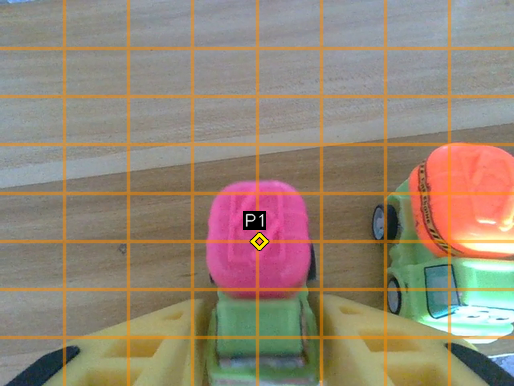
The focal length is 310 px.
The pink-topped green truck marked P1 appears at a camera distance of 7.2 cm.
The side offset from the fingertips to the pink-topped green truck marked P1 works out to 0.1 cm to the left.
